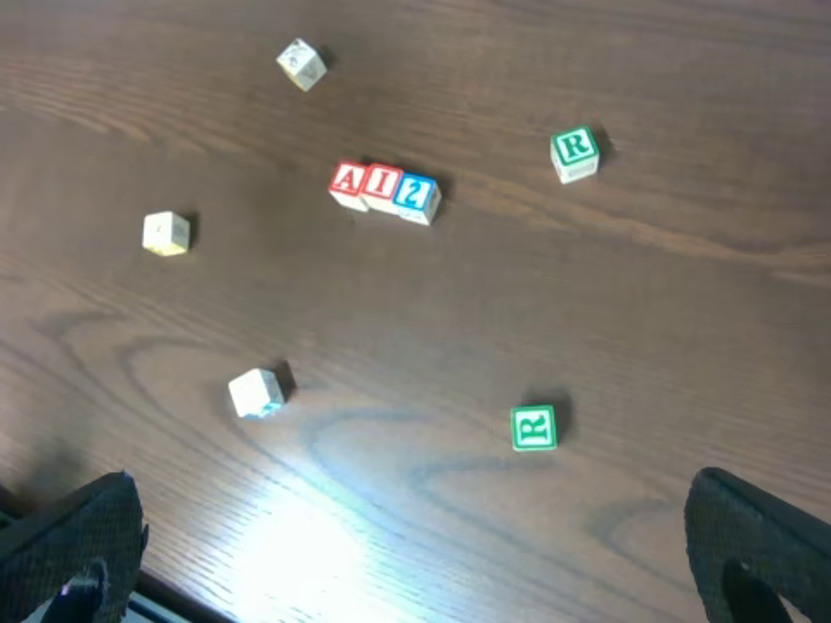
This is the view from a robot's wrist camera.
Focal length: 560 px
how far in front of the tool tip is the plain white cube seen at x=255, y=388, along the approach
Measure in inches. 12.5
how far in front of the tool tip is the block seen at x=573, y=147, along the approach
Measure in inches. 15.1
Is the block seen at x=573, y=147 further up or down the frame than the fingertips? up
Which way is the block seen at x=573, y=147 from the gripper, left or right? right
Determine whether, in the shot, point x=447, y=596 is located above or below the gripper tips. below
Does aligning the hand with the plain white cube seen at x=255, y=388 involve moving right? no
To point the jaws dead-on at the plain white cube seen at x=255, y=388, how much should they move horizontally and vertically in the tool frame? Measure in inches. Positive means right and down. (-4.9, 7.0)
